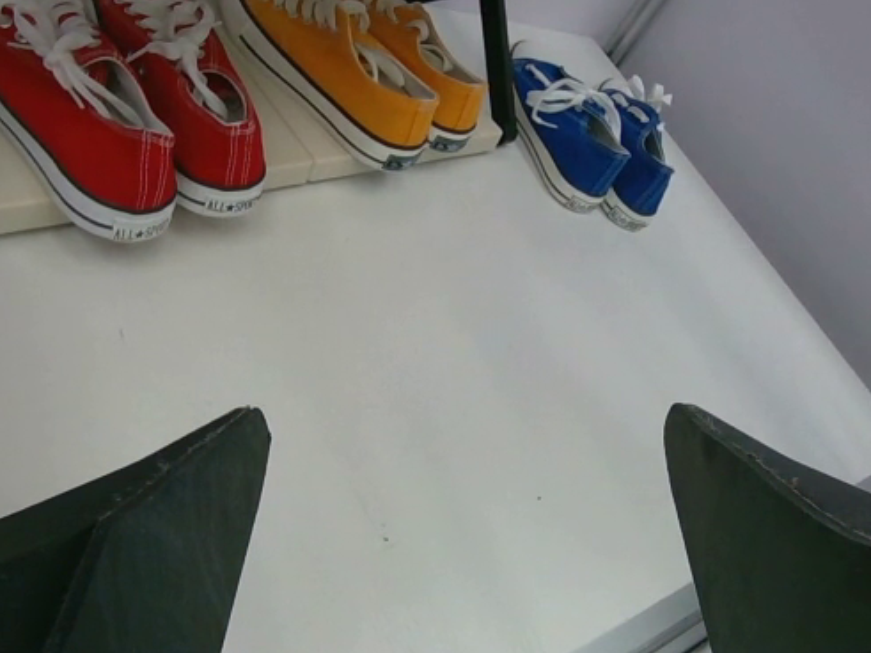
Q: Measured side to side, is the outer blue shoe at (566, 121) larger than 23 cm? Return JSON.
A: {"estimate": false}
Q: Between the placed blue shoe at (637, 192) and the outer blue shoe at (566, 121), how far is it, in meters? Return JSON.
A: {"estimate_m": 0.104}
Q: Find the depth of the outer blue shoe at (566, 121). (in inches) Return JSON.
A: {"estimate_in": 28.3}
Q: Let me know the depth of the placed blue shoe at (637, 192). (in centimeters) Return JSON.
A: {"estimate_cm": 72.2}
